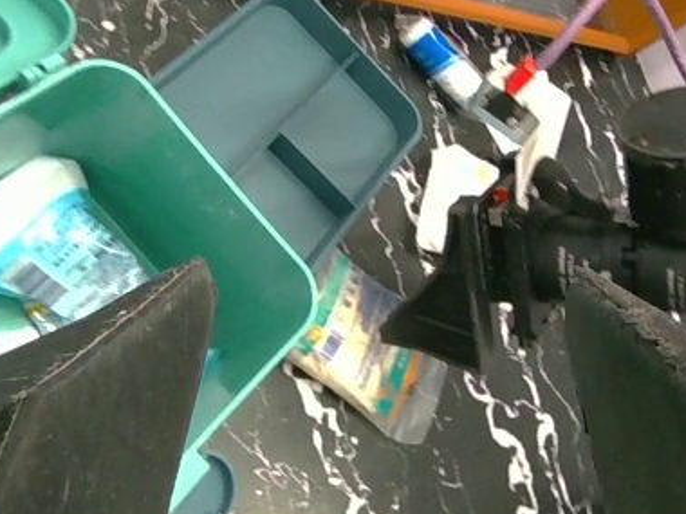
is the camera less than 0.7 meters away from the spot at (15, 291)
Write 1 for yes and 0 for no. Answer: 1
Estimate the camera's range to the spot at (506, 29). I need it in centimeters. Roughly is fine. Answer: 67
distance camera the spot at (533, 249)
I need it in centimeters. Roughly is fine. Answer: 38
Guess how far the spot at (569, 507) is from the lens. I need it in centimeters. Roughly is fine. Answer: 55
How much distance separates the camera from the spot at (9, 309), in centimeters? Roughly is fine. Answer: 39
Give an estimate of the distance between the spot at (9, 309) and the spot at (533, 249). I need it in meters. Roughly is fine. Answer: 0.28
